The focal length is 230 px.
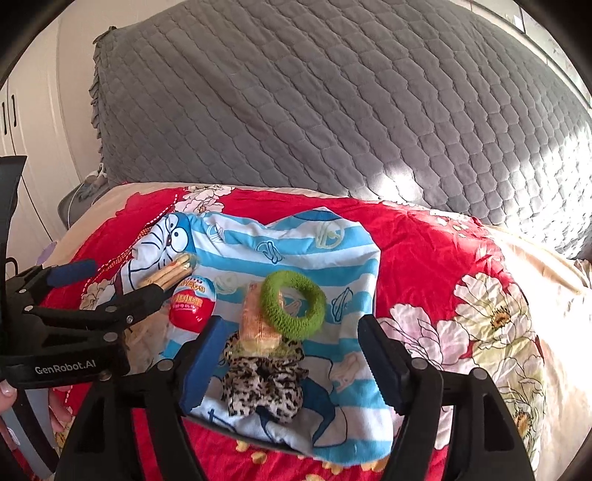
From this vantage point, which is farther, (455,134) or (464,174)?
(464,174)

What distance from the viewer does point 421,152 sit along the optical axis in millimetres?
377

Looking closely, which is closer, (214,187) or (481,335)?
(481,335)

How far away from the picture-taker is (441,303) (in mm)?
226

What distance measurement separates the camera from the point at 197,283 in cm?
21.9

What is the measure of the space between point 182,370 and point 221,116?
49.9 centimetres

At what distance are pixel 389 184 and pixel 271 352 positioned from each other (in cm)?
40.7

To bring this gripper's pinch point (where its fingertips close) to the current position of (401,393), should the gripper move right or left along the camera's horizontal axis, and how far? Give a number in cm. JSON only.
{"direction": "right", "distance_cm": 3.6}

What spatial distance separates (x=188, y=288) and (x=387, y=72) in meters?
0.48

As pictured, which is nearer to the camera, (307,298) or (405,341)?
(405,341)

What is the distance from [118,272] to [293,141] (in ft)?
1.28

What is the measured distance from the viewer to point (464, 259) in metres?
0.26

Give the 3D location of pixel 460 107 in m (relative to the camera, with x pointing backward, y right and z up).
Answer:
(-0.290, 0.337, 0.307)

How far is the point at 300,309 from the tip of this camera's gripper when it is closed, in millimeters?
113

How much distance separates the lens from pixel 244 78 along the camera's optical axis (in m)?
0.35

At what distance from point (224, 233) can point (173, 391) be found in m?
0.25

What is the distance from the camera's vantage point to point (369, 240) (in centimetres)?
23.4

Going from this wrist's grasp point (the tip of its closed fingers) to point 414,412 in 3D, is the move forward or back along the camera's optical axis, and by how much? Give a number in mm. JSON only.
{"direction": "back", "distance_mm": 79}

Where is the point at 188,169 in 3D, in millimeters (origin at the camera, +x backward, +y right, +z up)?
(-493, -264, 221)

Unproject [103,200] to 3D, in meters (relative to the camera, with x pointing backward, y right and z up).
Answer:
(-0.469, -0.552, 0.166)

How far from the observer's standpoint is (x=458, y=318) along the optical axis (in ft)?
0.68

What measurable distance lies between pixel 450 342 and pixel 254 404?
20.3cm

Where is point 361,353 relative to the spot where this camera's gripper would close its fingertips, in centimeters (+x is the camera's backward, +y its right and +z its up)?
(-2.6, 4.8, -3.5)

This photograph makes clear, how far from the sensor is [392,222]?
32.9 centimetres

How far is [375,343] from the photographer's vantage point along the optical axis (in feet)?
0.29

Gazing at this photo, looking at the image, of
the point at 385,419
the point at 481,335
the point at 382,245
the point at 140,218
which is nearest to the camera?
the point at 385,419

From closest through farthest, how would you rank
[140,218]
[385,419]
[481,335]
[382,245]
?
[385,419] → [481,335] → [382,245] → [140,218]
